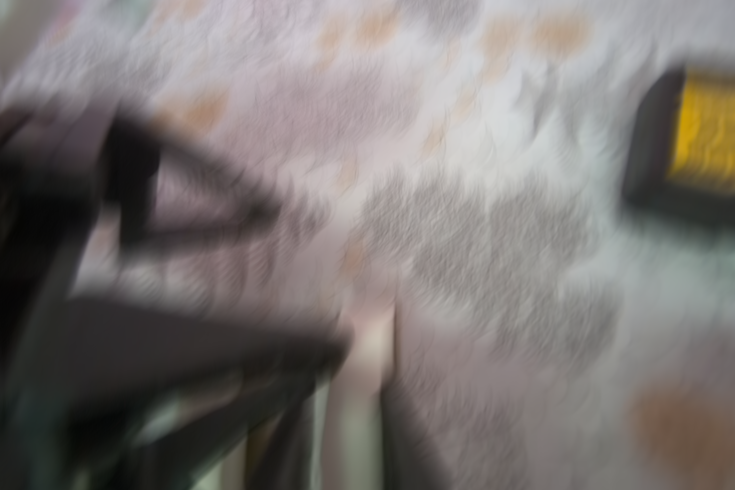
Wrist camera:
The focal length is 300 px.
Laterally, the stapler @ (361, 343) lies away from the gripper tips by 0.8 centimeters to the right.
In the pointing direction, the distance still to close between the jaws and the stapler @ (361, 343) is 2.0 centimeters.
